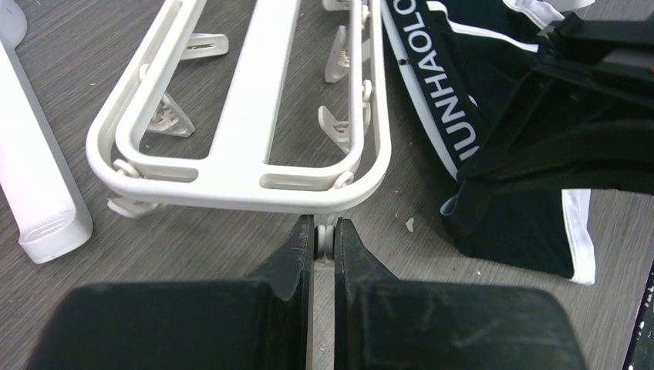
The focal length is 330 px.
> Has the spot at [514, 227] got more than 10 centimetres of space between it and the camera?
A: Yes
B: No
A
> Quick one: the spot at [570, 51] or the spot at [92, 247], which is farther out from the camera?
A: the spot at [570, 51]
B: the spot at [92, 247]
B
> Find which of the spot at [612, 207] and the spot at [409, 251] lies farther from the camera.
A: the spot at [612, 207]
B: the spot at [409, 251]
A
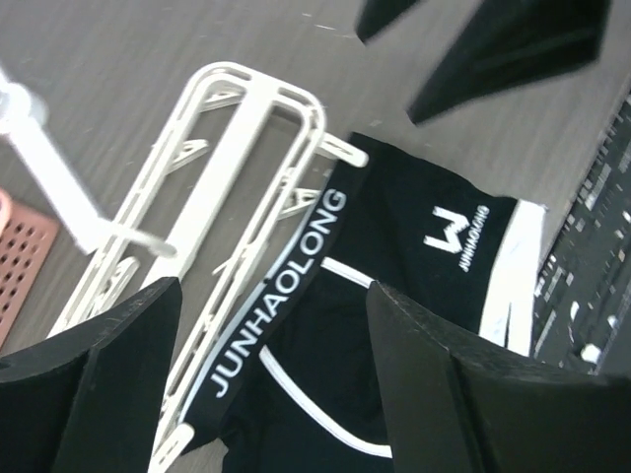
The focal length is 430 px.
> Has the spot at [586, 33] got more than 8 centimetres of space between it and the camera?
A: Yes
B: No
A
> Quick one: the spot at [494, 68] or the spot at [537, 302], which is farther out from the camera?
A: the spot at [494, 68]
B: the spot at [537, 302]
B
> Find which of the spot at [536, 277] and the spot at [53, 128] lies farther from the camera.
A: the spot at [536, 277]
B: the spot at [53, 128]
B
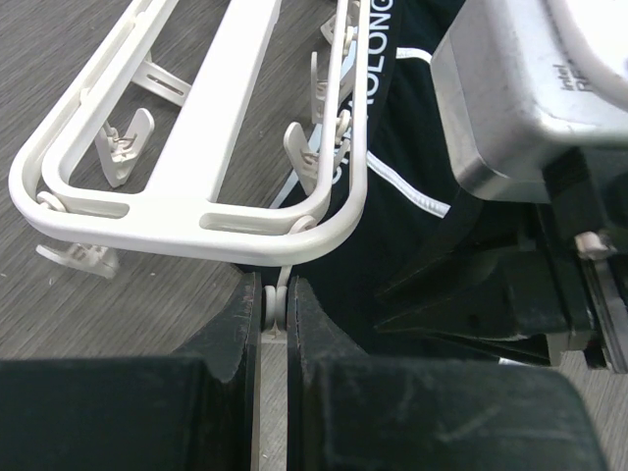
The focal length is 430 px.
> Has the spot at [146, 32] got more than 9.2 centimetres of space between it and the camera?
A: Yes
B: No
A
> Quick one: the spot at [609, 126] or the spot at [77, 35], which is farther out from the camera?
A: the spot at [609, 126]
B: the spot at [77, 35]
B
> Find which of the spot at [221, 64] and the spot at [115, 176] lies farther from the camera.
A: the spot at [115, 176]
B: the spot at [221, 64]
A
